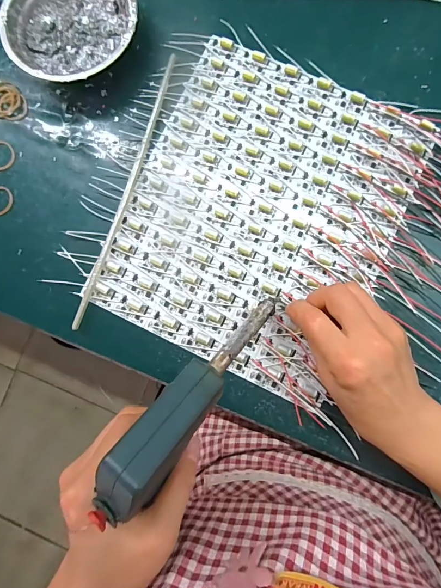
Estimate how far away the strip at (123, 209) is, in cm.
32.4
